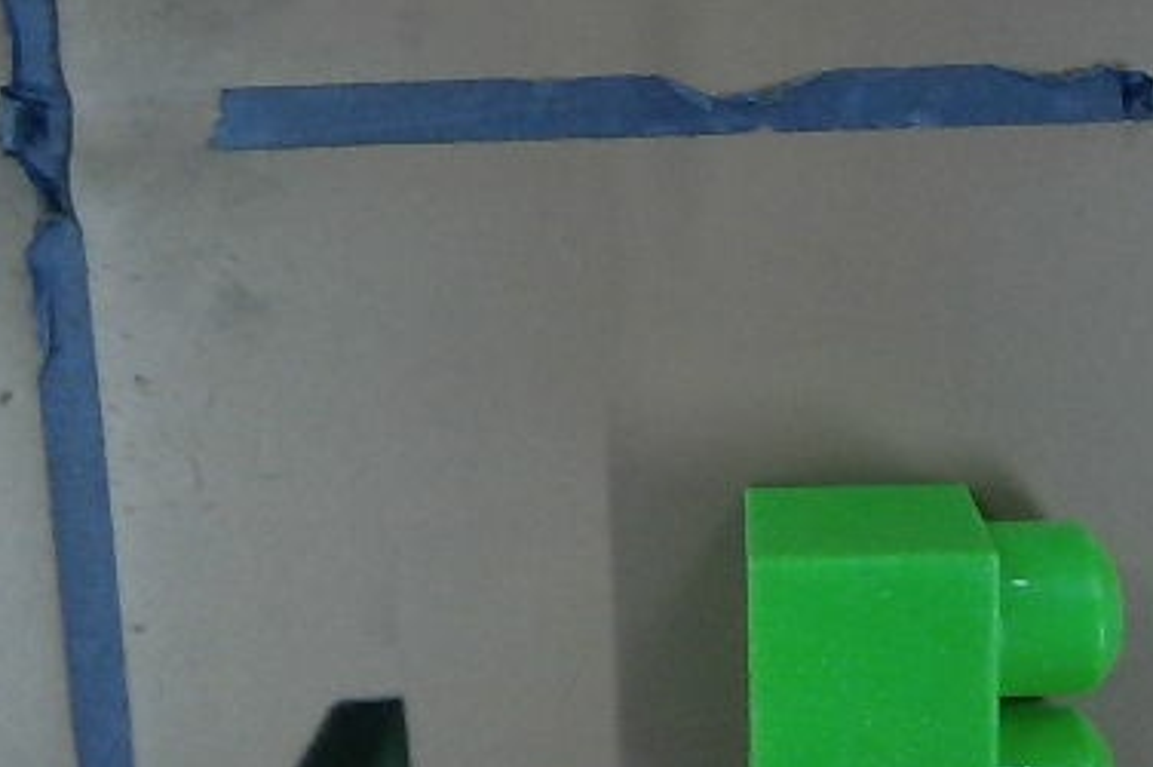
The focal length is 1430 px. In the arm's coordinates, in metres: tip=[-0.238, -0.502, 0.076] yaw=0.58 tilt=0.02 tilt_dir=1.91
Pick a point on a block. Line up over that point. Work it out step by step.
Block: at (924, 707)
Spot straight below the gripper: (809, 570)
Gap right in the picture ≈ 0.017 m
Gap up in the picture ≈ -0.021 m
Picture right, in the arm's axes = (cos(yaw), sin(yaw)) = (cos(0.58), sin(0.58)) = (0.836, 0.548)
Picture up, in the arm's axes = (-sin(yaw), cos(yaw)) = (-0.548, 0.836)
Move = gap right × picture right + gap up × picture up = 0.017 × (0.836, 0.548) + (-0.021) × (-0.548, 0.836) = (0.026, -0.008) m
Target = tip + move = (-0.238, -0.502) + (0.026, -0.008) = (-0.212, -0.510) m
Length of the move = √(0.026² + (-0.008)²) = 0.027 m
Lined up to begin with (within 0.02 m)? 0.027 ≥ 0.02, so no
